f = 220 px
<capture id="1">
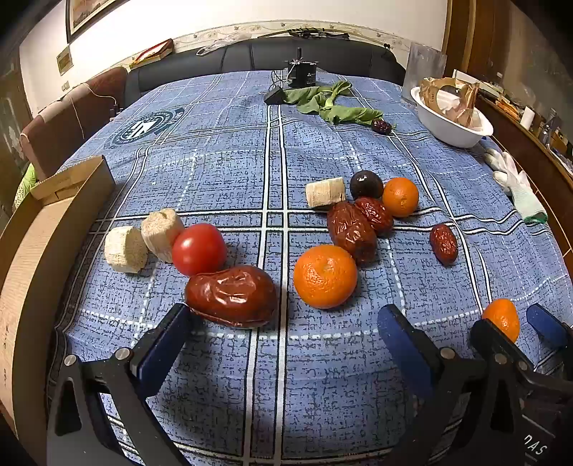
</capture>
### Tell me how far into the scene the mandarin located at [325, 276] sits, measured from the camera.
About 10.1 centimetres.

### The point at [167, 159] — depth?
About 19.5 centimetres.

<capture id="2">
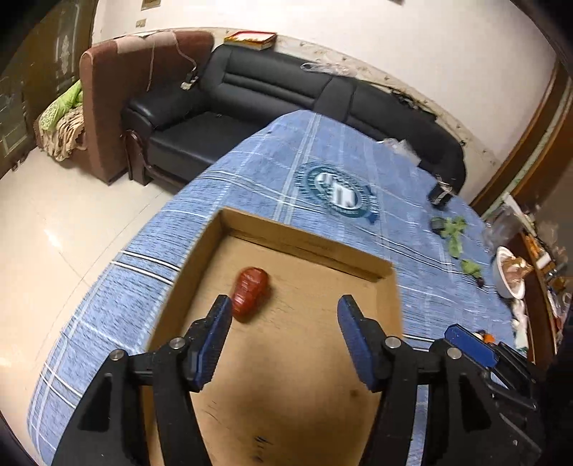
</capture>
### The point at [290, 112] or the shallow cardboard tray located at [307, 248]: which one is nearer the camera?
The shallow cardboard tray located at [307, 248].

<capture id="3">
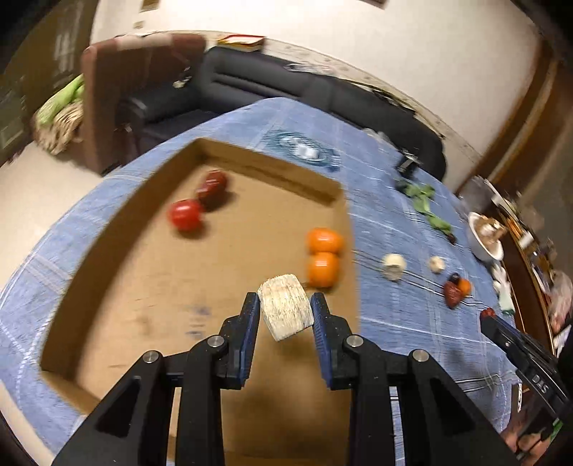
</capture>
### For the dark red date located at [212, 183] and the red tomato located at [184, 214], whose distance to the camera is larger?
The dark red date.

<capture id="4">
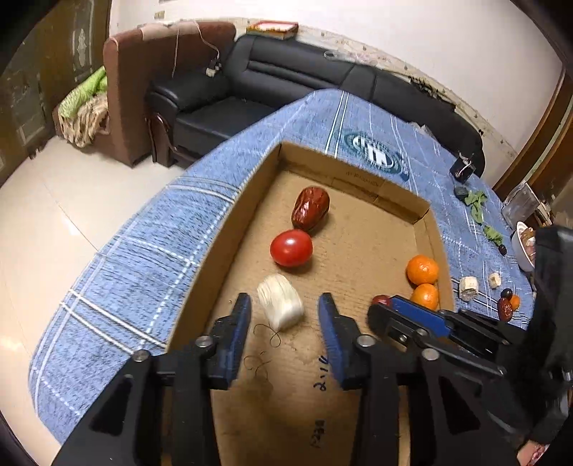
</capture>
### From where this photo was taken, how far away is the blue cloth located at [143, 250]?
About 14.9 centimetres.

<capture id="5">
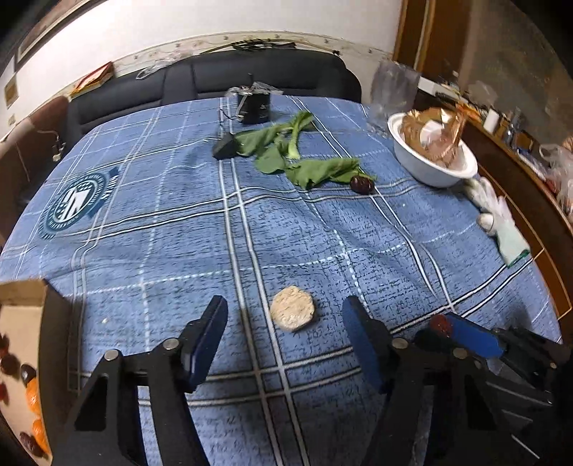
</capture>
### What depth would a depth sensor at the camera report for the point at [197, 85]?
About 85.0 centimetres.

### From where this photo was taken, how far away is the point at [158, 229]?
About 17.6 centimetres.

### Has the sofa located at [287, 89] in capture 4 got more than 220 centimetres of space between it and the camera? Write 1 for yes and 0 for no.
0

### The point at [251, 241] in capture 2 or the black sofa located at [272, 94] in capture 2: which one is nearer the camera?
The point at [251, 241] in capture 2.

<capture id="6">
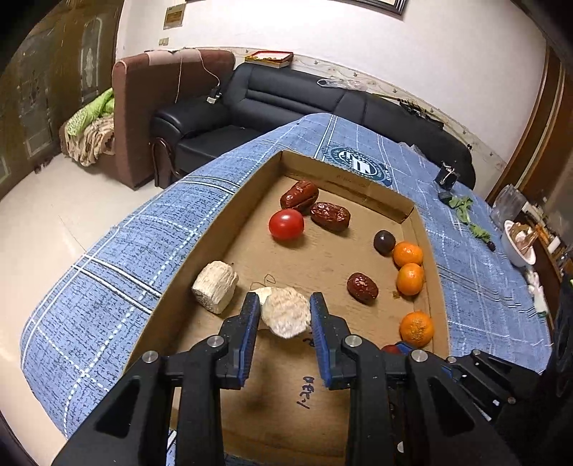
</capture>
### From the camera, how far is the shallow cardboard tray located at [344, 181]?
About 28.2 centimetres.

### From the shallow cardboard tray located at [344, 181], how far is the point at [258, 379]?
About 25.2 centimetres.

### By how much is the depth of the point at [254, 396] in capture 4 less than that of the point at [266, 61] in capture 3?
94.6 centimetres.

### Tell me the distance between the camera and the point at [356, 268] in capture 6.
About 20.9 centimetres.

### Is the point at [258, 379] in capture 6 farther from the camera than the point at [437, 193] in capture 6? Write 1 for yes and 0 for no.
0

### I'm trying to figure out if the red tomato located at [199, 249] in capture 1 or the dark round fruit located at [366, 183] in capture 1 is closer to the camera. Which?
The red tomato.

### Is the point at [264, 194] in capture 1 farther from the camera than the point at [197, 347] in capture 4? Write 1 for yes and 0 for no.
1

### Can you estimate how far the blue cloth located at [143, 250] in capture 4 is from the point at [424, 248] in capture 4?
About 28.8 centimetres.

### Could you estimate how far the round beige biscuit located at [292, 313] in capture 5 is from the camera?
About 12.5 centimetres.

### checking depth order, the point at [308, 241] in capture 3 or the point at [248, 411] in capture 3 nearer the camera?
The point at [248, 411] in capture 3.

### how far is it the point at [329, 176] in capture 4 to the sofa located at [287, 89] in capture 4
About 118.2 centimetres.

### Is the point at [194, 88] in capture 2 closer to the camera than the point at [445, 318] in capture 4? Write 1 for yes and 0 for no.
0

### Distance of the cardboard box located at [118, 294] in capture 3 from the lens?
About 13.6 centimetres.

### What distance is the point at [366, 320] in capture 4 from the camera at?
About 16.5 centimetres.

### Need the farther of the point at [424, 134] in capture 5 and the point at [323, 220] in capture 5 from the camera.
The point at [424, 134] in capture 5.

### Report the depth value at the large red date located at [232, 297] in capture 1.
About 9.2 centimetres.

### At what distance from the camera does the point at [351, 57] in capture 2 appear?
About 99.9 centimetres.

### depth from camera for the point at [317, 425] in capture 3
About 12.3 centimetres.

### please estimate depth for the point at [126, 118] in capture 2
About 86.6 centimetres.

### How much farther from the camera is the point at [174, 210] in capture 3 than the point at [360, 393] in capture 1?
9.0 centimetres.

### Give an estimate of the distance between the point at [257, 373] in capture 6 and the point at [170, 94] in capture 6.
About 154.6 centimetres.

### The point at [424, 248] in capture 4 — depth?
About 22.6 centimetres.

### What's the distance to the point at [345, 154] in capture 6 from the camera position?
About 41.6 centimetres.

